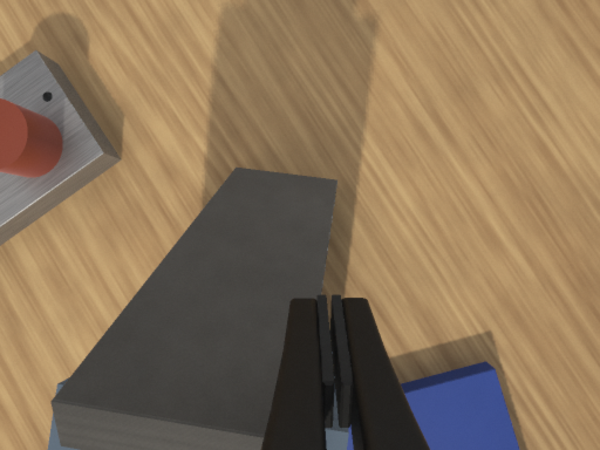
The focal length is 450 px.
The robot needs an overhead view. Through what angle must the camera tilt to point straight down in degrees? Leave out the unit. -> 4
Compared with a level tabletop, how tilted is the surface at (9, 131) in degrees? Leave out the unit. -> 0
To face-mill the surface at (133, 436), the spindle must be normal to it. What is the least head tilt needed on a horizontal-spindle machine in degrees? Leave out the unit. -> 62
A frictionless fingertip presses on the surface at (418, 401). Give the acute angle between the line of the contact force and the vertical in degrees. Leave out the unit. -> 0
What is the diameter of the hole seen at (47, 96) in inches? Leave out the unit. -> 0.2
